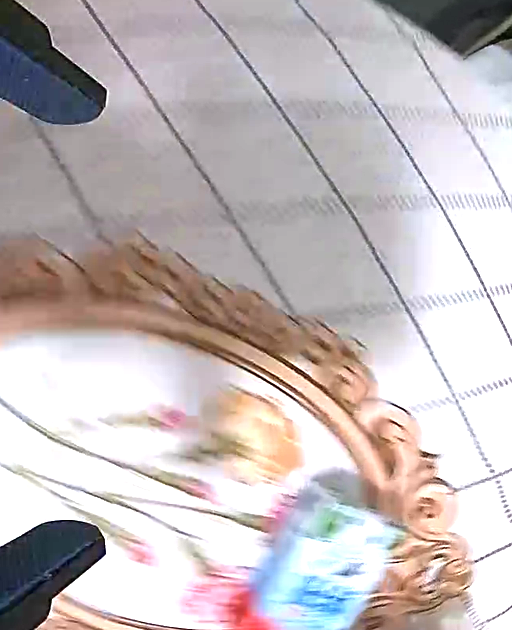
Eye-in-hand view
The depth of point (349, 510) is 23.9 centimeters.
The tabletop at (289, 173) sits 24.1 centimeters from the camera.
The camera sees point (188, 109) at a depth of 22.8 centimeters.
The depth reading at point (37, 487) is 20.7 centimeters.
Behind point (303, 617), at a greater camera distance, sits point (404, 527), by 3.4 centimeters.
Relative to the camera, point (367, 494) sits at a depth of 24.9 centimeters.
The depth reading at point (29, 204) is 20.9 centimeters.
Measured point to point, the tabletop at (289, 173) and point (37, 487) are 20.2 centimeters apart.
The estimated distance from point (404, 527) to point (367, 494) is 3.6 centimeters.
